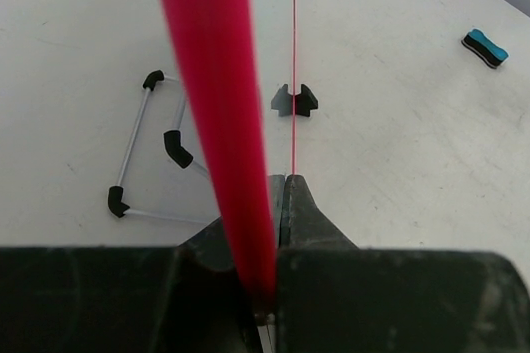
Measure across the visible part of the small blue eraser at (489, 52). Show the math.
Actual span ≈ 7.3 cm
Opposite edges: (467, 33), (502, 63)
Span in the image = √((502 - 467)² + (63 - 33)²) = 46 px
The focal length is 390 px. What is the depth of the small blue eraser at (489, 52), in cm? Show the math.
Depth = focal length × actual span / span in the image = 390 × 7.3 / 46 = 61.9 cm
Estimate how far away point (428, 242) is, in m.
0.390
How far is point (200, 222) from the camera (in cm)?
32.8
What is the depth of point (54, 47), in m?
0.387
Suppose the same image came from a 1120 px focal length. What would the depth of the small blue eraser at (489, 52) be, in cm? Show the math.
Depth = focal length × actual span / span in the image = 1120 × 7.3 / 46 = 177.7 cm
